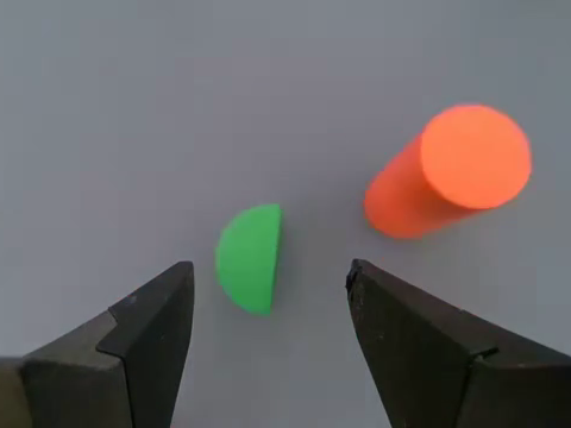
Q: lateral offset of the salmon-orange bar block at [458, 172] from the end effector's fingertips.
4.8 centimetres to the right
